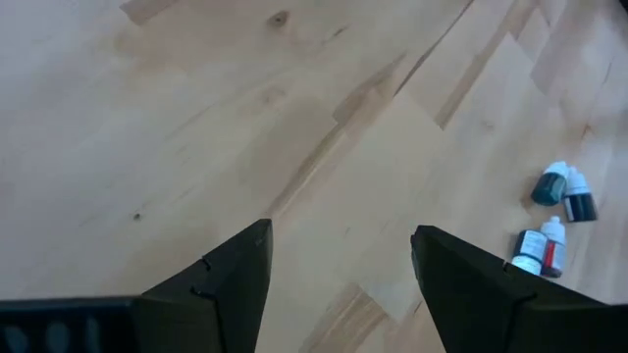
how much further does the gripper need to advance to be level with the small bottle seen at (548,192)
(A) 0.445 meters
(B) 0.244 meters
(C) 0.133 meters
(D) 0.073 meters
(C) 0.133 meters
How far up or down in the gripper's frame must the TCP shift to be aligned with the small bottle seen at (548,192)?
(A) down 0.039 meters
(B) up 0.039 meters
(A) down 0.039 meters
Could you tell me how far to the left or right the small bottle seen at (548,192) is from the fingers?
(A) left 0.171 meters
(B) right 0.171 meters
(B) right 0.171 meters
